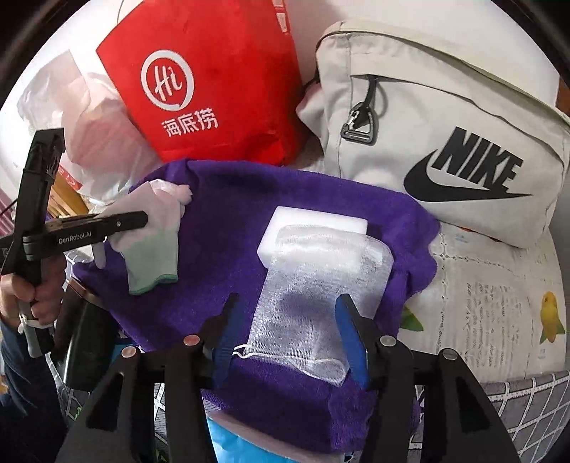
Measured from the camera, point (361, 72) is 14.0cm away.
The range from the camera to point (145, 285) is 19.4cm.
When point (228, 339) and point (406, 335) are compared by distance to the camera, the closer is point (228, 339).
